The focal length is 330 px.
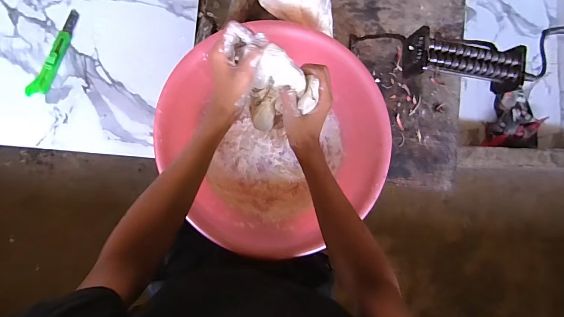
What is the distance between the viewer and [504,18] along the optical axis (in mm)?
1823

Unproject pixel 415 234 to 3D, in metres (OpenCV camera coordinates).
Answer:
(0.678, 0.386, 1.662)

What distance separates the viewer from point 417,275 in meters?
1.620

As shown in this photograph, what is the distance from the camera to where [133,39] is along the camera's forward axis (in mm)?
667

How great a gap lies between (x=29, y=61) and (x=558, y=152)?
6.805 feet

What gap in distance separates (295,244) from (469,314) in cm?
169.0

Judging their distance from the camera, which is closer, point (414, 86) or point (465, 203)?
point (414, 86)

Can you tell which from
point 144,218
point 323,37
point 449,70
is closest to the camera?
point 144,218

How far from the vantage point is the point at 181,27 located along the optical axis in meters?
0.682

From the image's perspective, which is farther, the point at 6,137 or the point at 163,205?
the point at 6,137

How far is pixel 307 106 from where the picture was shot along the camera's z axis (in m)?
0.468

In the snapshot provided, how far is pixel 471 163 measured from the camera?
1502 millimetres

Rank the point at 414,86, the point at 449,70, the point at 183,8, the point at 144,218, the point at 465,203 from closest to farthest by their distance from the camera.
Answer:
1. the point at 144,218
2. the point at 449,70
3. the point at 183,8
4. the point at 414,86
5. the point at 465,203

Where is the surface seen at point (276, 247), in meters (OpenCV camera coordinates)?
(-0.011, 0.157, 0.580)

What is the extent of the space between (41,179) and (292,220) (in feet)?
4.145

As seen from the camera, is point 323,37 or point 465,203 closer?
point 323,37

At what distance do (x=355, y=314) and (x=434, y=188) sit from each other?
427 mm

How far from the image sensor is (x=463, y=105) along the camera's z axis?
1.842 meters

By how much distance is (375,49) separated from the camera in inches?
29.46

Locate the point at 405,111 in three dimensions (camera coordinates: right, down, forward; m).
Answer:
(0.283, -0.108, 0.751)

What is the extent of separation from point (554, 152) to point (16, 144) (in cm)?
207.4

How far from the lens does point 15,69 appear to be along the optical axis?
2.083ft

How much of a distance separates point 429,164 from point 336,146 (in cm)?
22.6
